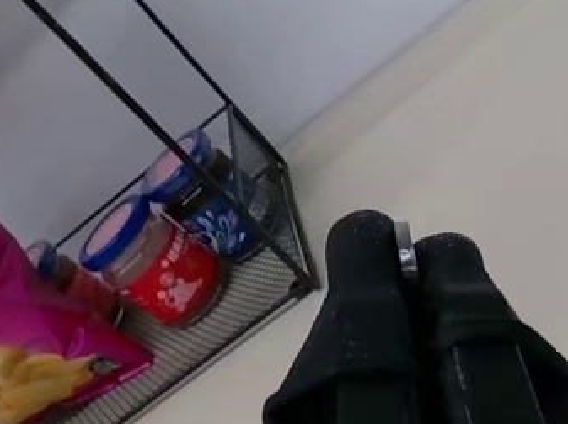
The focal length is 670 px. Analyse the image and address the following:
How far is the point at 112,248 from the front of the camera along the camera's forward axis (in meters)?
0.411

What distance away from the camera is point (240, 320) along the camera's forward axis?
40.4 centimetres

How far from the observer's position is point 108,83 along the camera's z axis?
0.312 meters

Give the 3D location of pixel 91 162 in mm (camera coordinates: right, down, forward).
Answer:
(-158, -41, 566)

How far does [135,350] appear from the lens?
44.8 cm

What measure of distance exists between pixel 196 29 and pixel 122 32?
5.6 centimetres

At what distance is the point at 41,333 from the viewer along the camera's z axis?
0.417 metres

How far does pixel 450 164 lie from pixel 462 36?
6.08 inches

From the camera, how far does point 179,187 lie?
423 millimetres

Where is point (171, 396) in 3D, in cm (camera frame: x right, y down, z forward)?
(-6.7, 11.0, 40.1)

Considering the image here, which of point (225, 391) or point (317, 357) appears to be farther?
point (225, 391)

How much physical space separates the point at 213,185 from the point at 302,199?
0.136 meters

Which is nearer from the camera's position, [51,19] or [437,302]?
[437,302]

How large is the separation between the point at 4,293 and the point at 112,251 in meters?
0.068

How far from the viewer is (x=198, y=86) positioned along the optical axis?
1.770 ft

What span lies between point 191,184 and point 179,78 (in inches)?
5.80

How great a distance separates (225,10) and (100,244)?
8.29 inches

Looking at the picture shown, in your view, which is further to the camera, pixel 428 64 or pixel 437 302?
pixel 428 64

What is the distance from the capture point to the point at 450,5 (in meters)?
0.523

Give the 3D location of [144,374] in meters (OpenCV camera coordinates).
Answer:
(-0.090, 0.106, 0.440)

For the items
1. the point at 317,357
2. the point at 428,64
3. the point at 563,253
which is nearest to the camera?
the point at 317,357

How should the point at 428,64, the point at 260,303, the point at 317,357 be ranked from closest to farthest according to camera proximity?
the point at 317,357 < the point at 260,303 < the point at 428,64

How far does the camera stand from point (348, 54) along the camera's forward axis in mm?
537
